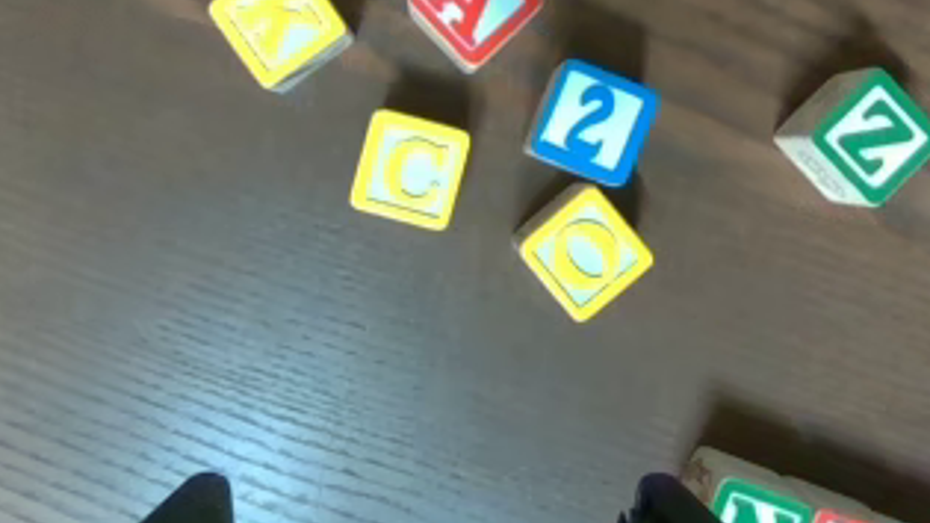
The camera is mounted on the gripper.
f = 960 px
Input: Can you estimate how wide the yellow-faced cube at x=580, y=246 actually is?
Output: Around 0.029 metres, I'd say.
